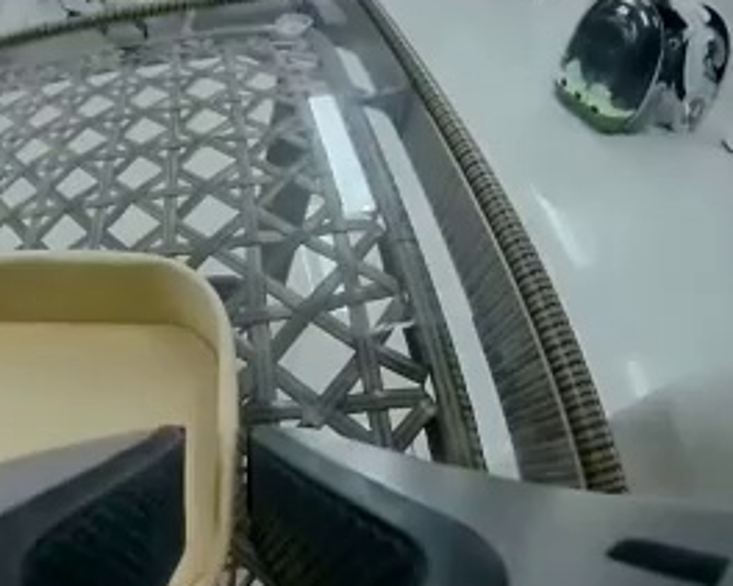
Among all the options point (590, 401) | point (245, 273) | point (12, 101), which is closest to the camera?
point (590, 401)

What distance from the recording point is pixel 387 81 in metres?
0.277

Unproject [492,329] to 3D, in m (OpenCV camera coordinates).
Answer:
(0.058, 0.017, 0.204)

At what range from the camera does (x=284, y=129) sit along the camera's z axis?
0.252 m

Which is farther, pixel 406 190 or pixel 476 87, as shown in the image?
pixel 476 87

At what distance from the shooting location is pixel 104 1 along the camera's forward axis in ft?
4.894

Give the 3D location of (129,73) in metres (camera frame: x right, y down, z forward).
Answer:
(-0.176, -0.172, 0.260)

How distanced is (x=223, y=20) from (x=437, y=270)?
28.1cm

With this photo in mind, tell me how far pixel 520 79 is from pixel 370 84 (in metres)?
1.469

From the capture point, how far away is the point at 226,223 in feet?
0.691

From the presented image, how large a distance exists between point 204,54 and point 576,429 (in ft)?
1.105

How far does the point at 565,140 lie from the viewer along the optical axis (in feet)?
4.328

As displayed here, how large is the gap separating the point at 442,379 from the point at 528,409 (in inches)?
1.52

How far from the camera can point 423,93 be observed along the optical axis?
0.262 m

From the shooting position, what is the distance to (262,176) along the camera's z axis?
230 millimetres

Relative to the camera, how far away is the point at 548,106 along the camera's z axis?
1404 mm

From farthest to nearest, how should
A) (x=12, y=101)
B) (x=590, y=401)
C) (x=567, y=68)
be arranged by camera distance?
(x=567, y=68), (x=12, y=101), (x=590, y=401)

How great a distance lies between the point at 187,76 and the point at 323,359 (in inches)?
9.30

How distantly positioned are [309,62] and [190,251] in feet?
0.612

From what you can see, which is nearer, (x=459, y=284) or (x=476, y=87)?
(x=459, y=284)

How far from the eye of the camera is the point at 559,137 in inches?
51.97

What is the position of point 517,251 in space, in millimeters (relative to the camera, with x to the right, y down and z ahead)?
(71, -18, 203)
